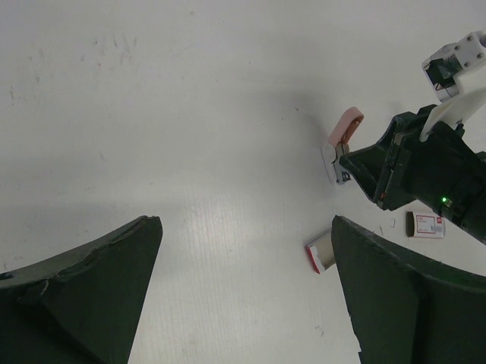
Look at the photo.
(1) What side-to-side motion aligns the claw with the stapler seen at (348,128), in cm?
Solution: Roughly 12.5 centimeters right for the stapler seen at (348,128).
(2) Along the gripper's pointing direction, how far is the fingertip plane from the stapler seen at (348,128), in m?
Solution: 0.204 meters in the pointing direction.
